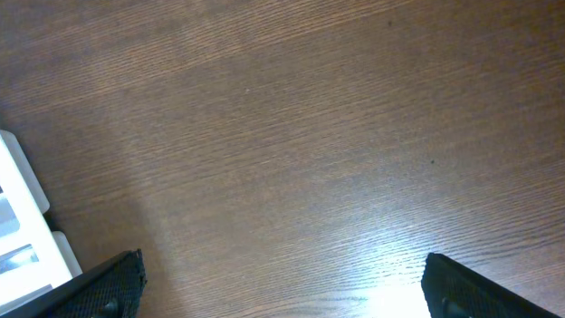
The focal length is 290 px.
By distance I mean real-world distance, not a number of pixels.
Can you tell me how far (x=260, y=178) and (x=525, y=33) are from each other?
0.966 feet

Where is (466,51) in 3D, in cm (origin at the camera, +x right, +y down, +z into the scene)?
(17.9, -10.5, 28.4)

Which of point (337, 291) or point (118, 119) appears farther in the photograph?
point (337, 291)

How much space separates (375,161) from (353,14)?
142mm

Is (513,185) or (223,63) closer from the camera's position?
(223,63)

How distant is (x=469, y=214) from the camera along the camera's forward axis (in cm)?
30.1

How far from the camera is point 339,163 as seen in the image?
291 millimetres

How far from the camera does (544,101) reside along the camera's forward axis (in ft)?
0.958

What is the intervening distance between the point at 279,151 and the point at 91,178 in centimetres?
18.4

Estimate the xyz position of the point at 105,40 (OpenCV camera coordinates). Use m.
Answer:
(-0.165, -0.111, 0.271)

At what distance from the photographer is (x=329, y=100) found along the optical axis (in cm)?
28.4

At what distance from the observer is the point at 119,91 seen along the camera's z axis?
276 millimetres

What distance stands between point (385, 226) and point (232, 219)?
0.508 feet

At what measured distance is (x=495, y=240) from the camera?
0.999 ft

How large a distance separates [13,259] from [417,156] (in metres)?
0.410

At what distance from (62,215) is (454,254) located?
398 mm

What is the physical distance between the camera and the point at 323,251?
29.9 cm

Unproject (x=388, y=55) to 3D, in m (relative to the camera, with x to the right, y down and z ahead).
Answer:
(0.102, -0.099, 0.282)

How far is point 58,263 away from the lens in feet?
0.796

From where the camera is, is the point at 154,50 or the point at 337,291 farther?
the point at 337,291

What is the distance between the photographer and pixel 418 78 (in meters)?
0.285
